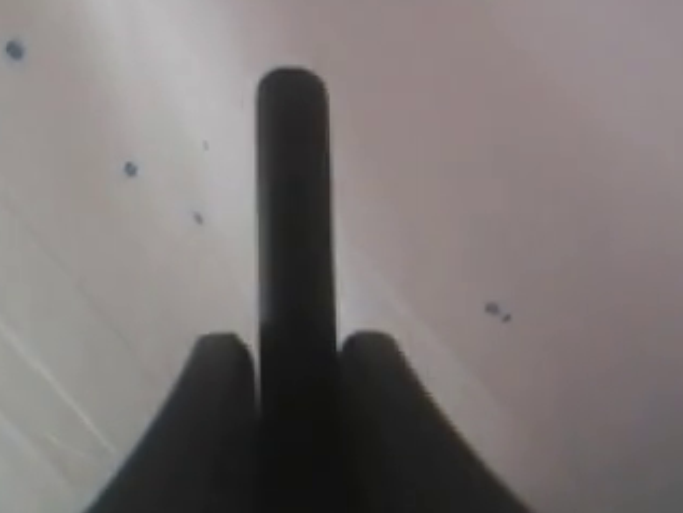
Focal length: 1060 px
Along the viewing direction, how far away is the spot at pixel [649, 326]? 460 mm
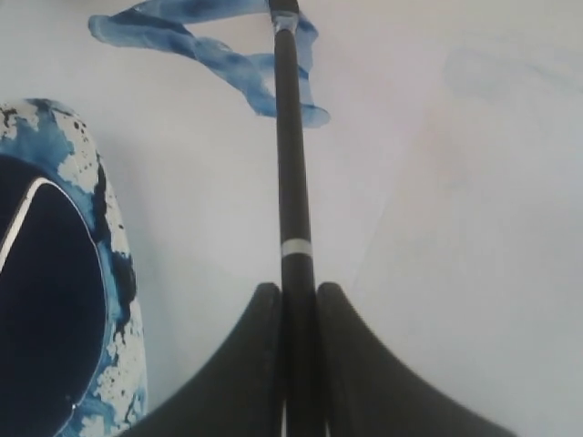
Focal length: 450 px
Along the viewing direction, how far away is the spot at pixel [370, 351]? 83 mm
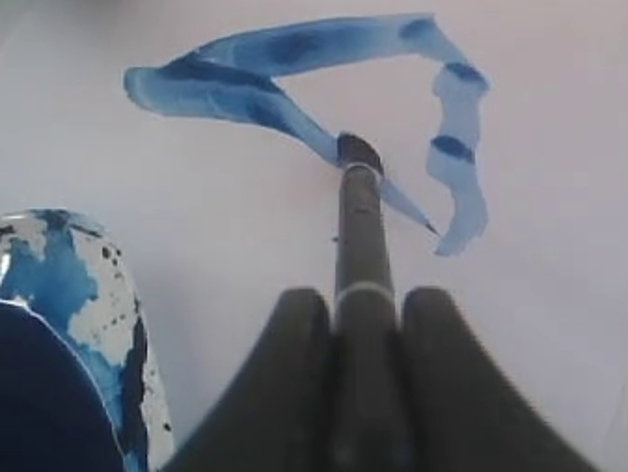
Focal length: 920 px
Along the viewing direction, how far away is the spot at pixel [511, 170]? 382 mm
